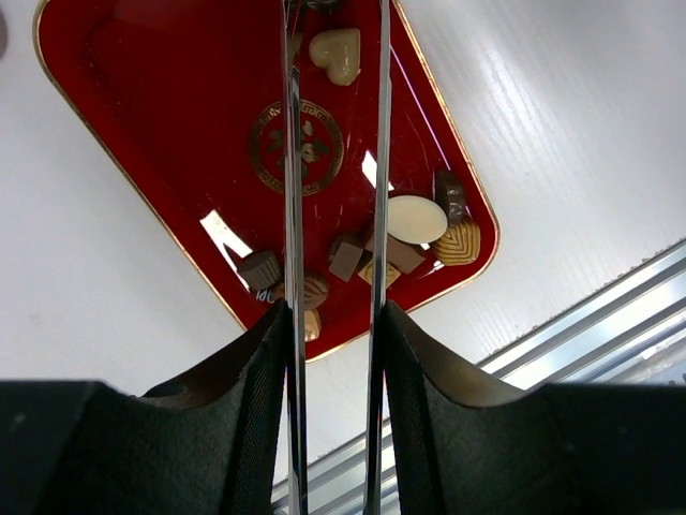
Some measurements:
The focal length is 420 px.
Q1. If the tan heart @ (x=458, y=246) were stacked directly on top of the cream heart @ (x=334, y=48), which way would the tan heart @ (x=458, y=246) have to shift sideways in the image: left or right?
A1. left

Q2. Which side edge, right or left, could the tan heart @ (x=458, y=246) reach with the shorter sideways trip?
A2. right

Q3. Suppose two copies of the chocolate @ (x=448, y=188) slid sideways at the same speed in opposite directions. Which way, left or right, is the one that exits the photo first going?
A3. right

